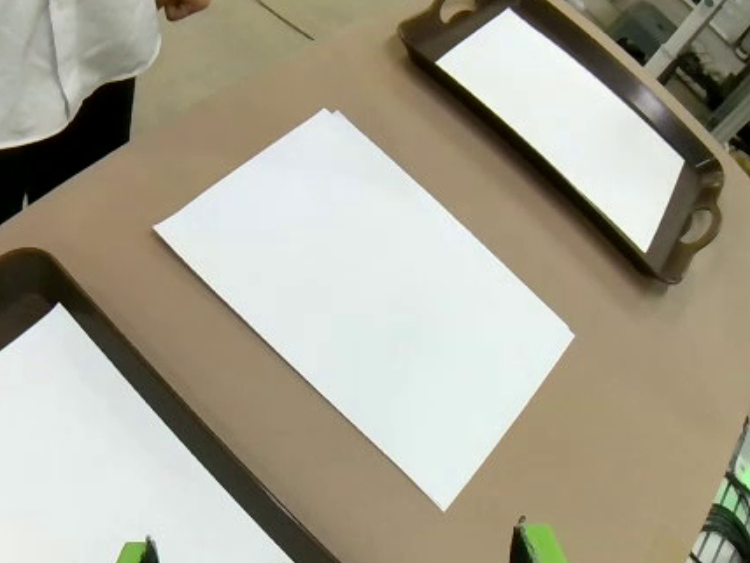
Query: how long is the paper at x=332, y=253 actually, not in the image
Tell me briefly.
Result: My estimate is 30.0 cm.
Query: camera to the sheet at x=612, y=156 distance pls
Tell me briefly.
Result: Around 63.9 cm.
